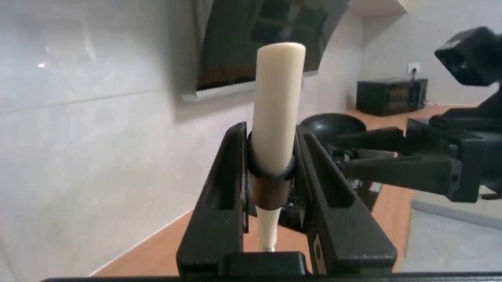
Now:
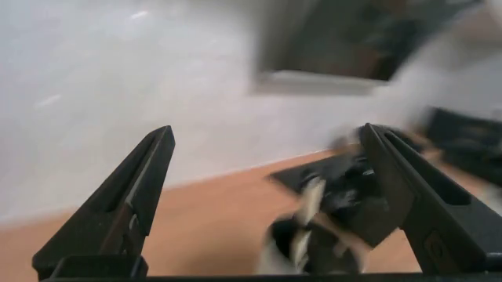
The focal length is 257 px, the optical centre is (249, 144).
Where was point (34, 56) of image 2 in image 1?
out of view
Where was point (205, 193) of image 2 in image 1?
[155, 257]
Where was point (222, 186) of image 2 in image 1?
[174, 237]
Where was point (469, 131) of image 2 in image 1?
[395, 95]
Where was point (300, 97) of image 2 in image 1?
[233, 110]
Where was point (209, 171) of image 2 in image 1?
[155, 224]
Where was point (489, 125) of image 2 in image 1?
[409, 85]
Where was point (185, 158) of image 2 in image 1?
[119, 222]
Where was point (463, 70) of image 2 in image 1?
[372, 42]
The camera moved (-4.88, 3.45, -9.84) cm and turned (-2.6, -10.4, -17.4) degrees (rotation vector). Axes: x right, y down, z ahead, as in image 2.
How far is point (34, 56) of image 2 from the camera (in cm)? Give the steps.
Same point in image 1: out of view, so can't triangulate
Estimated depth ≈ 48.2 cm
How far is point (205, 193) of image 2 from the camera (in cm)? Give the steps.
Same point in image 1: (155, 257)
Lens distortion: small
Corrected for the turn = (155, 257) rotated by (2.6, 10.4, 17.4) degrees = (180, 214)
Shift in x = 180 - 205 = -25 px
Pixels from centre = 180 - 249 = -69 px
Depth = (focal length * move right - pixels from centre * move ahead) / shift = (257 * (-4.88) - (-69) * (-9.84)) / (-25) = (-1254.16 - 678.96) / (-25) = -1933.12 / (-25) = 77.3 cm
